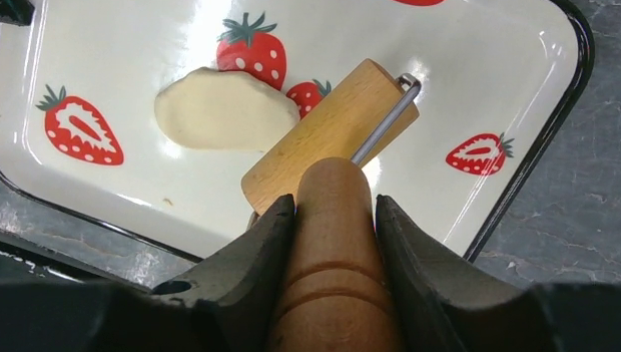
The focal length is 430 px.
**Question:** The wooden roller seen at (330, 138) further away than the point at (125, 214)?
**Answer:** nope

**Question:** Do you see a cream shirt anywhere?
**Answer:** nope

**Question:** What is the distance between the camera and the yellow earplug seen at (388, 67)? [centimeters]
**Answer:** not found

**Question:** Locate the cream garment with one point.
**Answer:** can't see any cream garment

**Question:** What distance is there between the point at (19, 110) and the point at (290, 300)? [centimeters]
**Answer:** 30.2 cm

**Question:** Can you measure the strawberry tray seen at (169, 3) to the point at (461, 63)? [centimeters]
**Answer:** 19.0 cm

